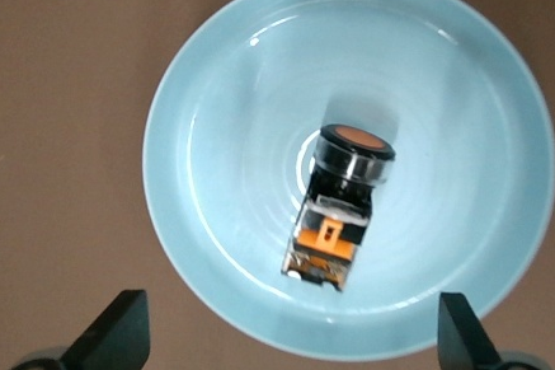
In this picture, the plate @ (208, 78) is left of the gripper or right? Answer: left
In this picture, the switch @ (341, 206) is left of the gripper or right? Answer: right
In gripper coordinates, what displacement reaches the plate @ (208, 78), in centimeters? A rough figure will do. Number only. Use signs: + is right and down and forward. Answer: (-4, -8, 7)
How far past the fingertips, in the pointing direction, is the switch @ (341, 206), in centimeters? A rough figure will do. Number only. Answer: 5
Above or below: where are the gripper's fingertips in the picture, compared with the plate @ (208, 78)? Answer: below
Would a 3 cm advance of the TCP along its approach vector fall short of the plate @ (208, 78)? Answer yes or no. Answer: yes
